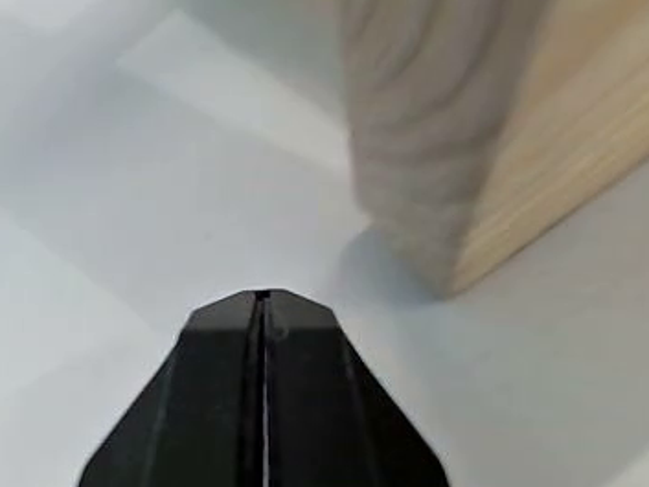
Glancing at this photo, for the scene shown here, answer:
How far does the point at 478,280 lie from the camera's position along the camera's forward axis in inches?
4.64

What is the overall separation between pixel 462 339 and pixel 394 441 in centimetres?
5.4

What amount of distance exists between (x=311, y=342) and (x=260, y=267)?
1.88 inches

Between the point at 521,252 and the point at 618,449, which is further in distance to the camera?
the point at 521,252

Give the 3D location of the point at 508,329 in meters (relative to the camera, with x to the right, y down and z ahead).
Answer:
(0.035, 0.017, 0.113)

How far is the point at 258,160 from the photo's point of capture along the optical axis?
0.14 meters

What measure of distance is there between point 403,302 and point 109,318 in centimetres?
6.4

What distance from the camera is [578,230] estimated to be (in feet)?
0.40

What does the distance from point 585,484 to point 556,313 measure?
31mm

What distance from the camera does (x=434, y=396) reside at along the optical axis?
107 mm

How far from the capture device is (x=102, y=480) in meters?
0.06

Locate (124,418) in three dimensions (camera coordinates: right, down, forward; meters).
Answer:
(-0.024, 0.021, 0.062)

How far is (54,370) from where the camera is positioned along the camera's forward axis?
113mm

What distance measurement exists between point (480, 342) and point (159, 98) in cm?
10.3

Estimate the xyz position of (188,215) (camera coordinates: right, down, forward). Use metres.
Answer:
(-0.032, -0.007, 0.130)

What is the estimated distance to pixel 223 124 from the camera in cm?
14.2

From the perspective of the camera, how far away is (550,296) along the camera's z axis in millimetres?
115

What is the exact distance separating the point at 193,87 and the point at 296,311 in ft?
0.30

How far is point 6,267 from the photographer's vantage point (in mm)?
128
